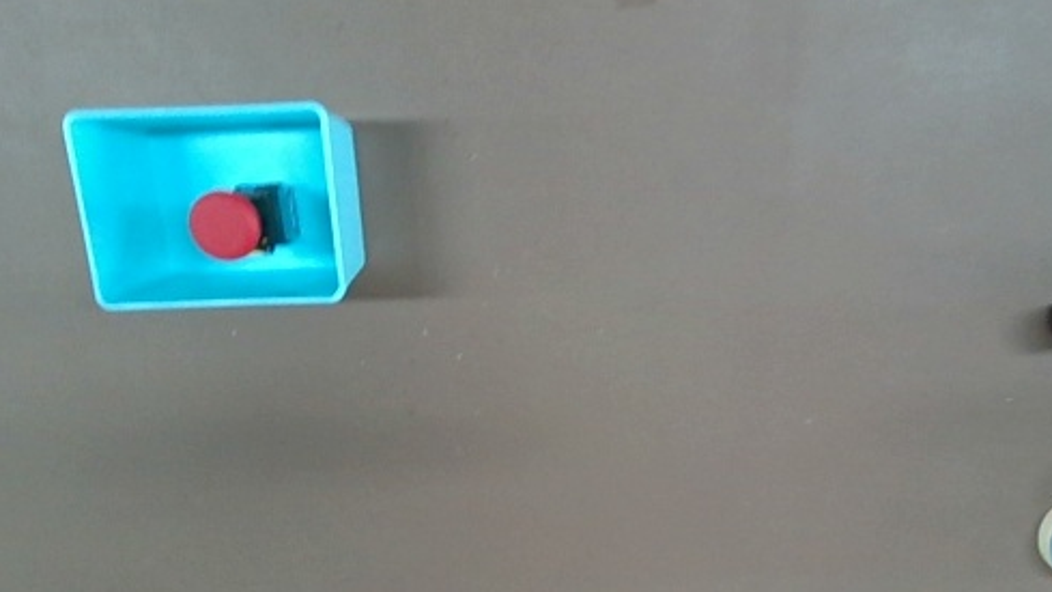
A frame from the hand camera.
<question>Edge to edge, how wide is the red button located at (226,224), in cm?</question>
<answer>3.8</answer>
